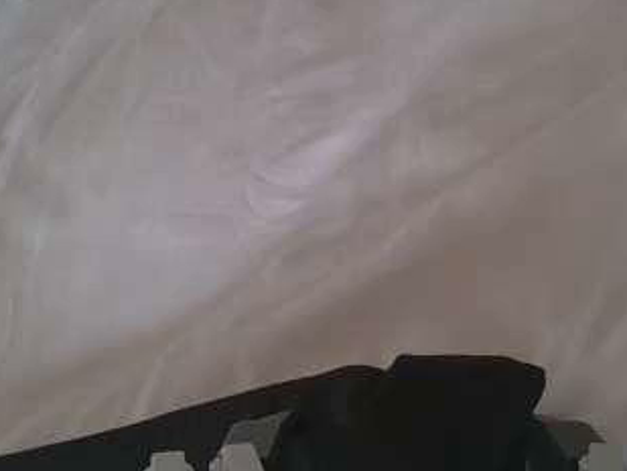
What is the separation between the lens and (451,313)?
0.253 meters

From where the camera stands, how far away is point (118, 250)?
387 millimetres

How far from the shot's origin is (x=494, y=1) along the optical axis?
0.347 m

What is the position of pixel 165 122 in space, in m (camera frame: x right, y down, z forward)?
(-0.078, -0.060, 0.431)

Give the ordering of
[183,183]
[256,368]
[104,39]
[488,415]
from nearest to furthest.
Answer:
[488,415]
[256,368]
[183,183]
[104,39]

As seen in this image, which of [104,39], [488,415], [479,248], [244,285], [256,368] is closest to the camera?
[488,415]

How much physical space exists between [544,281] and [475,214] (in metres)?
0.045

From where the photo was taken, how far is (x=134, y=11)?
550mm

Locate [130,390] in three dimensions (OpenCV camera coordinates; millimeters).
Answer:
(-73, 63, 326)

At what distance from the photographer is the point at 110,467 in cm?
28.1

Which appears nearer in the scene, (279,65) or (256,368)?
(256,368)

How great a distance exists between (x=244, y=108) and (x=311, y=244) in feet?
0.355

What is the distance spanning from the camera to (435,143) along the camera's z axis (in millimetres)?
315

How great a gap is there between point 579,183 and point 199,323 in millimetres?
161

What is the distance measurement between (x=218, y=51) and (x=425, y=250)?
21.7 centimetres

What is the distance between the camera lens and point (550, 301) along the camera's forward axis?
0.234 metres

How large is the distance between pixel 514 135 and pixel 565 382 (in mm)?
113

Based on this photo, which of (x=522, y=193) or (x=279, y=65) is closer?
(x=522, y=193)

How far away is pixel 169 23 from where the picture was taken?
50.5 cm

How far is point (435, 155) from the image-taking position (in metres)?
0.310

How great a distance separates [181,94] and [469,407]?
290 millimetres

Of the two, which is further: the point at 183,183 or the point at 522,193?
the point at 183,183

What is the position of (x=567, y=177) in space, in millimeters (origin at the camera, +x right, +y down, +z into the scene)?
(86, -19, 262)
